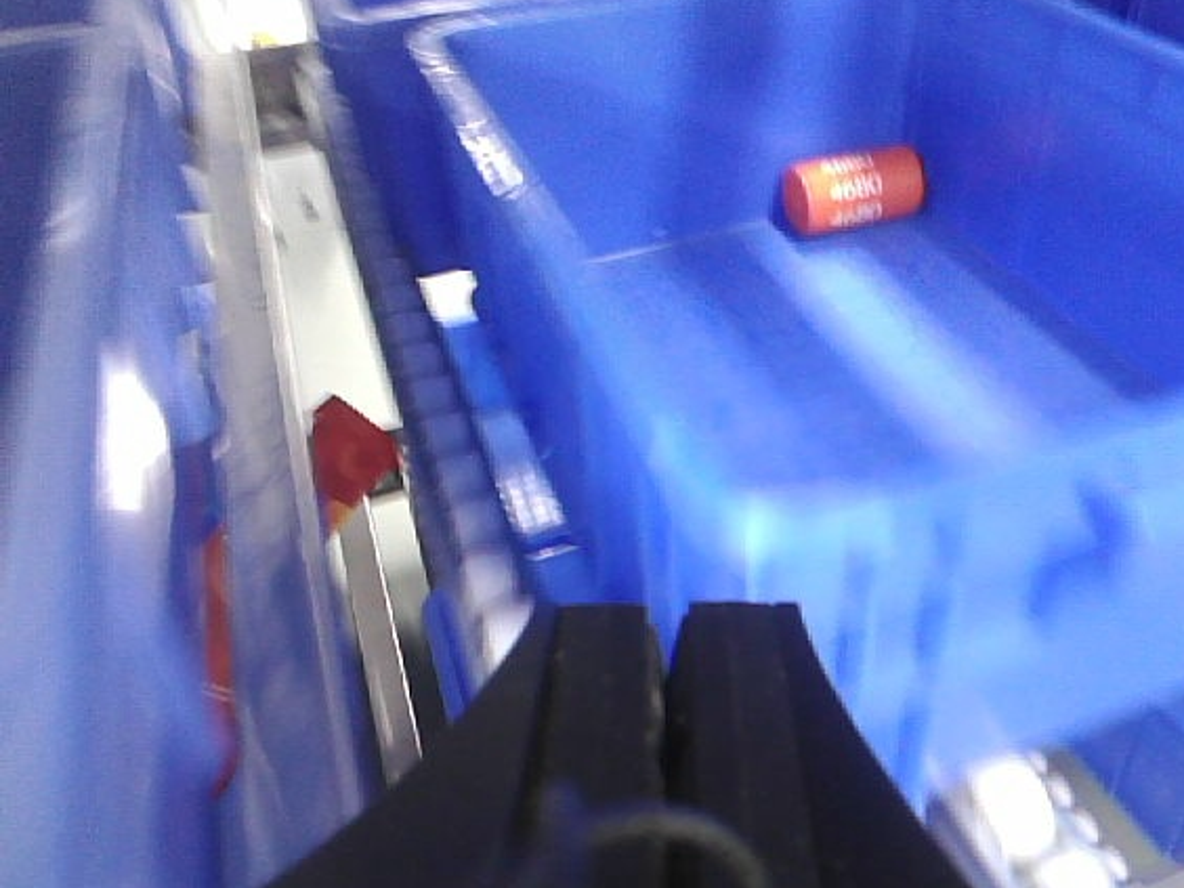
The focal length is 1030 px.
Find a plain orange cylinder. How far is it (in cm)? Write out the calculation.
Pixel: (870, 185)
Edges: (783, 203), (923, 175)
Span in pixels = sqrt((923 - 783)^2 + (203 - 175)^2) = 143 px
Physical span: about 8.9 cm
Distance from the camera = focal length * physical span / span in pixels = 1030 * 8.9 / 143 = 64.1 cm
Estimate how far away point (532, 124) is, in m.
0.60
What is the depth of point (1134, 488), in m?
0.27
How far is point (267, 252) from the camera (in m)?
0.62
